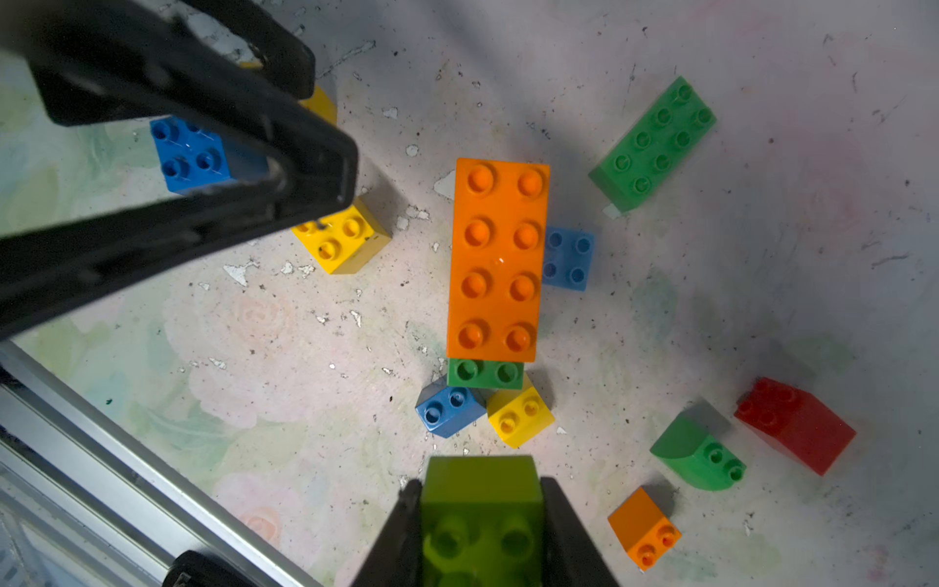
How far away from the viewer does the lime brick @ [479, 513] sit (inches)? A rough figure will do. It's 3 in away.
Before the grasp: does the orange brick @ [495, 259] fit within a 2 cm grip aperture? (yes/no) No.
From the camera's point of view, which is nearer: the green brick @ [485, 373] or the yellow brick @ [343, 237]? Looks like the green brick.
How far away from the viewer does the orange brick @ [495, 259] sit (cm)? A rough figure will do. About 11 cm.
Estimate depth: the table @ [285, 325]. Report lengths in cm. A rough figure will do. That's 21 cm.
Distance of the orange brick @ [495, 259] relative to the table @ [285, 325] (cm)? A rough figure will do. Estimated: 16 cm.
